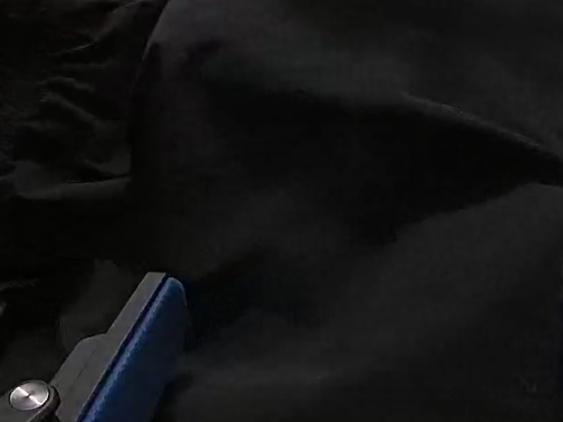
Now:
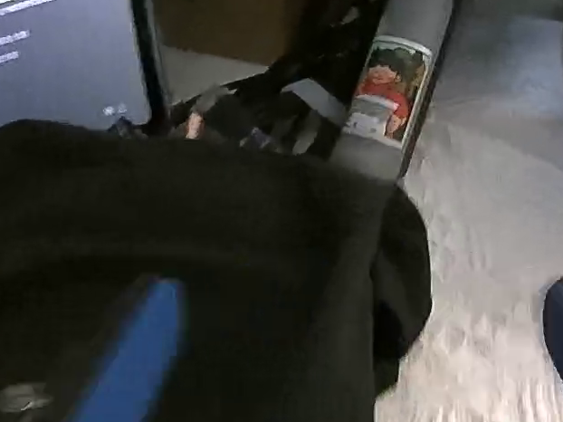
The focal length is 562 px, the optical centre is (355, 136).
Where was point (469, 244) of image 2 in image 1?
out of view
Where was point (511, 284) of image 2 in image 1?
hidden
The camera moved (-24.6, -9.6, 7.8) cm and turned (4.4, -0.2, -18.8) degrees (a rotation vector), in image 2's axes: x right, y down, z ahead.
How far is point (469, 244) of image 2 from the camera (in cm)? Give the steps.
Same point in image 1: out of view, so can't triangulate
Depth: about 20.7 cm
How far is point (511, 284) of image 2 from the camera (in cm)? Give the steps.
Same point in image 1: hidden, so can't triangulate
Depth: about 19.1 cm
